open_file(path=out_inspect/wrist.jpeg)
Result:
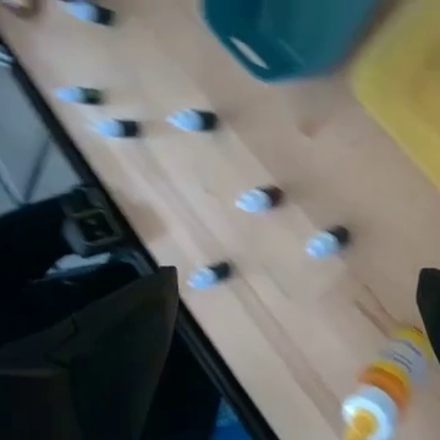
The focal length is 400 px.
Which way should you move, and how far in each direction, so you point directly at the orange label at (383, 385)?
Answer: Adjust 0.059 m to the right and 0.119 m down.
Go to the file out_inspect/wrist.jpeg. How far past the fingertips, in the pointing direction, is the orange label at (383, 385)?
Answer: 0.089 m or so.
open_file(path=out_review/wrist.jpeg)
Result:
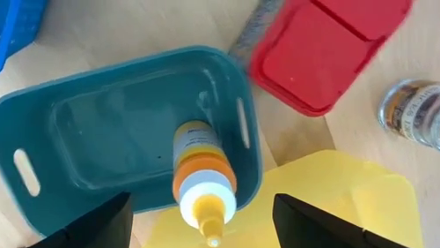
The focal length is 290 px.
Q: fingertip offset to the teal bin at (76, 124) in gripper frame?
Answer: Estimate: 0.090 m to the left, 0.002 m up and 0.119 m forward.
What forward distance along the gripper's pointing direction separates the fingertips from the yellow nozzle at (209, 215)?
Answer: 0.014 m or so.
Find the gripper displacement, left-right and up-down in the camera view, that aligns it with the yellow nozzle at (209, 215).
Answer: Translate 0.003 m to the right and 0.012 m down.
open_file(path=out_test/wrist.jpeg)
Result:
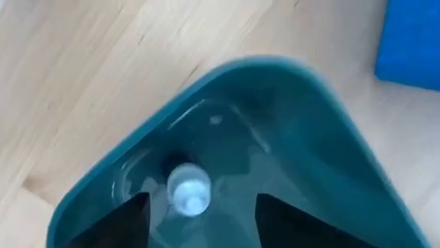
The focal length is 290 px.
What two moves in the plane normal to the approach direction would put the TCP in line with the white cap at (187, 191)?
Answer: Jog 0.007 m to the left and 0.008 m up.
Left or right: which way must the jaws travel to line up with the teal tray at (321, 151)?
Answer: I'm going with right.
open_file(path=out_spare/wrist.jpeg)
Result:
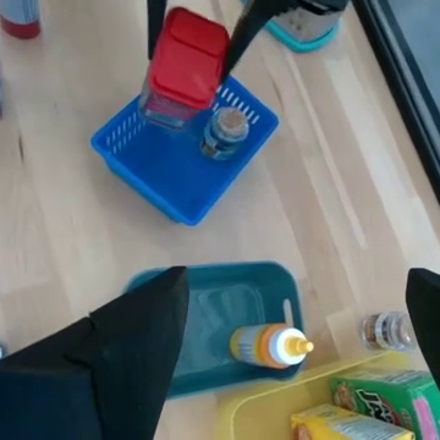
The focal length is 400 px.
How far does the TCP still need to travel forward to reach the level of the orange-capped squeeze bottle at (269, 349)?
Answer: About 0.160 m.
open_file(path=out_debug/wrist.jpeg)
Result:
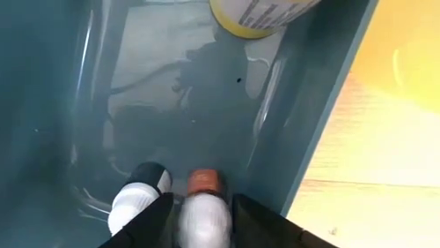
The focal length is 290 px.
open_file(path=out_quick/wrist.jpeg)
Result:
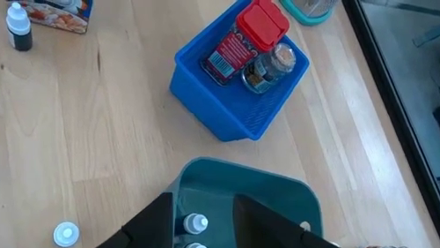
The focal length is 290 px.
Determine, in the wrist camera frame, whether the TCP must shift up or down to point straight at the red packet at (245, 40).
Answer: Move the hand up.
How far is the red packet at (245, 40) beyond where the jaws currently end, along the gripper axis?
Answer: 0.215 m in the pointing direction.
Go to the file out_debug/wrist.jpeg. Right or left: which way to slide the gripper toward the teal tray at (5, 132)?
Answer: I'd say left.
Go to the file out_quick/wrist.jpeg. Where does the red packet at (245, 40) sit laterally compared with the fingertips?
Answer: For the red packet at (245, 40): 0.056 m to the right.
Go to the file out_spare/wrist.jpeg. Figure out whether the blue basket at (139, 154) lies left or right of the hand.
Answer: From what I can see, left.
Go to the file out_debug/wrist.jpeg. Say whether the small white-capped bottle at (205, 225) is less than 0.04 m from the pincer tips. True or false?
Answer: true
